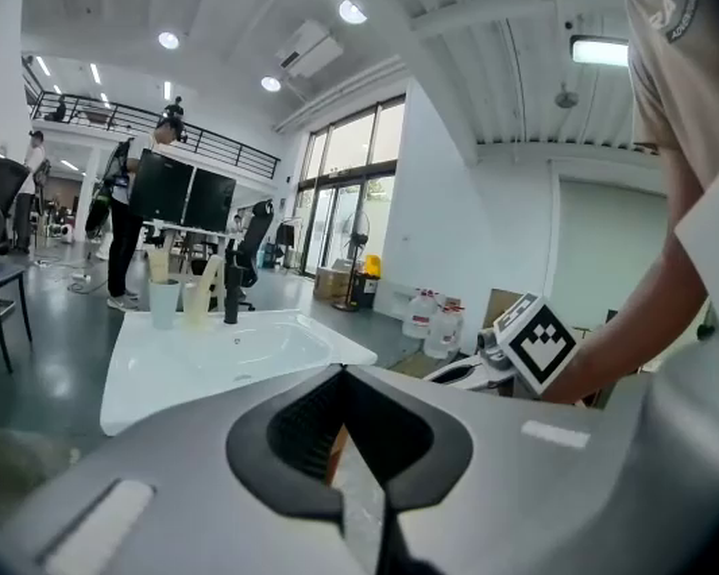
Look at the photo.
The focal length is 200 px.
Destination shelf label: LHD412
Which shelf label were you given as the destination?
LHD412
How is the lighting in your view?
Bright, from windows and ceiling lights
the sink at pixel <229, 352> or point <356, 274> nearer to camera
sink at pixel <229, 352>
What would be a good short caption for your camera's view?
Gripper facing a white sink in a workshop
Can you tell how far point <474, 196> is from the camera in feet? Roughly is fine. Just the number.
8
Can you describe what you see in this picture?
A gripper is in the foreground in front of a white sink with cups on it, in a large bright indoor space with people, monitors and tall windows behind.
